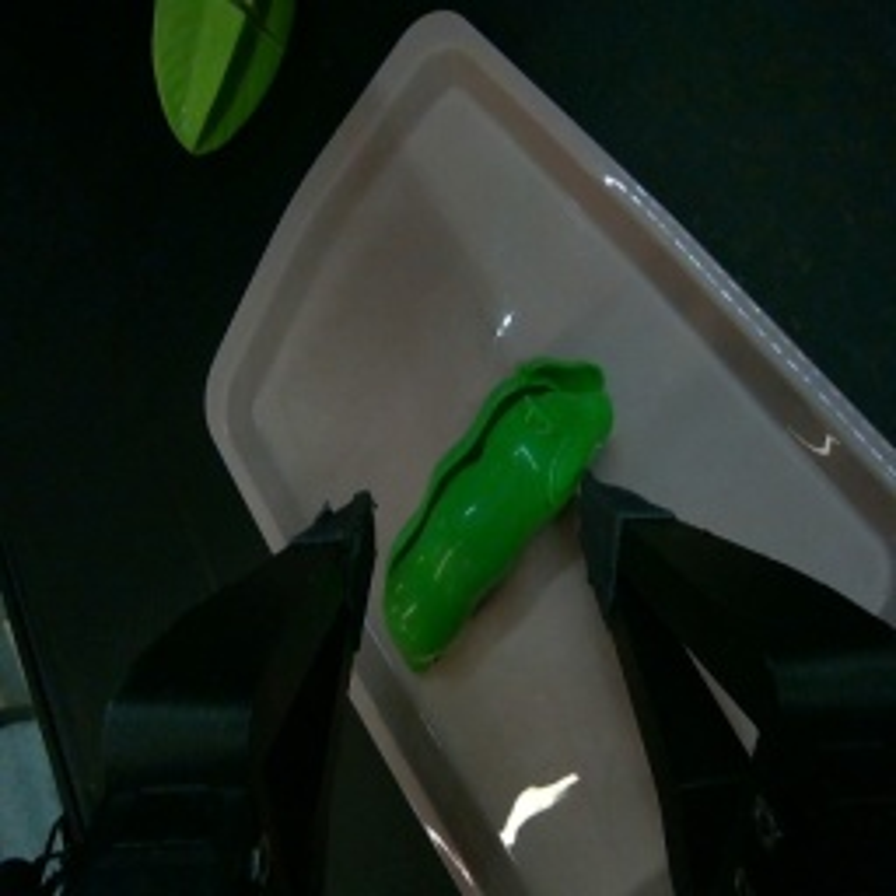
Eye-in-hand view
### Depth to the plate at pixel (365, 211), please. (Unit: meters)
0.203 meters.

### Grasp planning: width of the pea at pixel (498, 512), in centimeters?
2.9 centimeters.

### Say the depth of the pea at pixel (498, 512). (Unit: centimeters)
14.6 centimeters.

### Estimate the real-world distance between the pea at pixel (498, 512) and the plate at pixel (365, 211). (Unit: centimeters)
10.7 centimeters.

